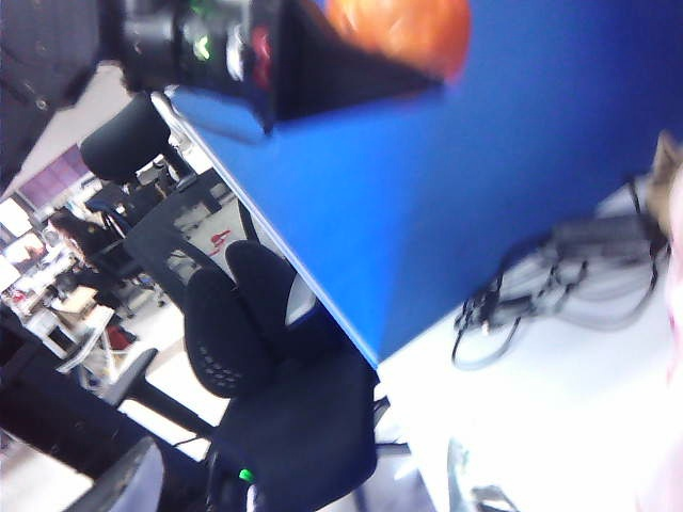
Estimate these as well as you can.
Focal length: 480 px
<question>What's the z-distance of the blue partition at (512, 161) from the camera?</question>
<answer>63.8 cm.</answer>
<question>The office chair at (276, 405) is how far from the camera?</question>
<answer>128.1 cm.</answer>
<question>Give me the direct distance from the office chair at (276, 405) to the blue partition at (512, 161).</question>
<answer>92.1 cm.</answer>
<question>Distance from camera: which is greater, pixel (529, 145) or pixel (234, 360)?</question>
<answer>Pixel (234, 360).</answer>
